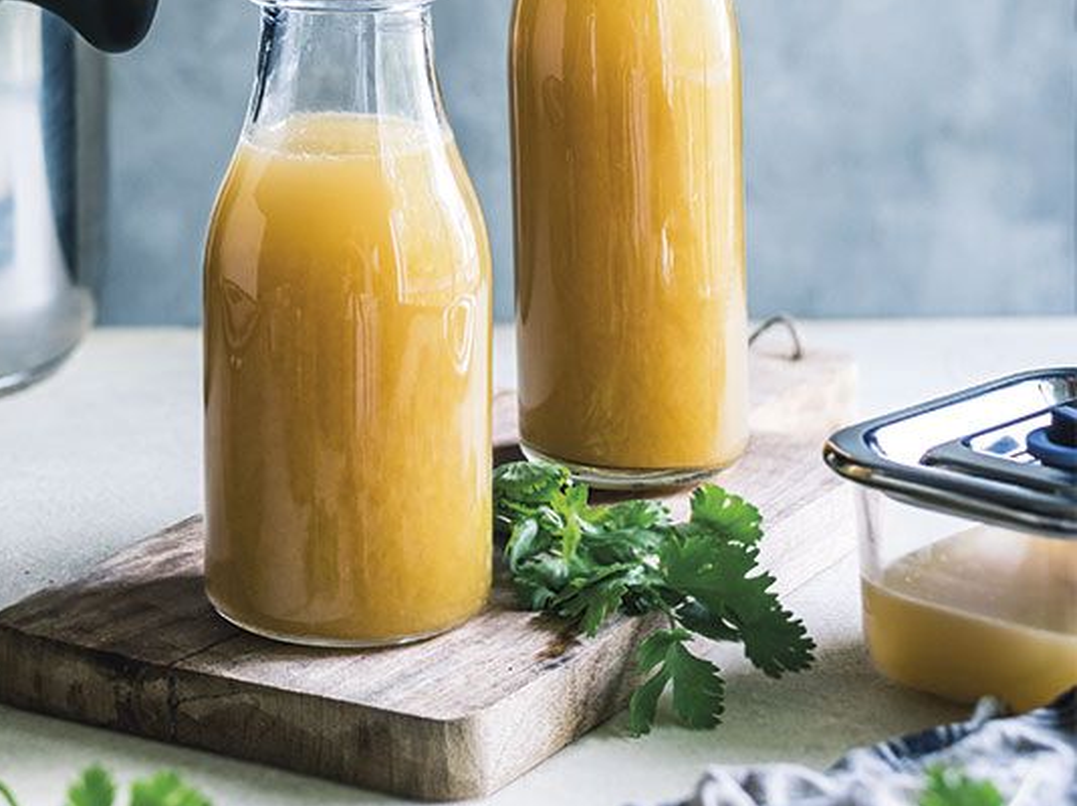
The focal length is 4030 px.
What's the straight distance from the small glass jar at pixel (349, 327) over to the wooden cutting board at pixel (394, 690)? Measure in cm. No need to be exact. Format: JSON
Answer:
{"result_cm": 9}
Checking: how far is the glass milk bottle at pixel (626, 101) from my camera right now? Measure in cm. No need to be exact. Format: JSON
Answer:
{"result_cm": 116}
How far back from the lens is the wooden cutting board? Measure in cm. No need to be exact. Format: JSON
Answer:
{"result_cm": 104}
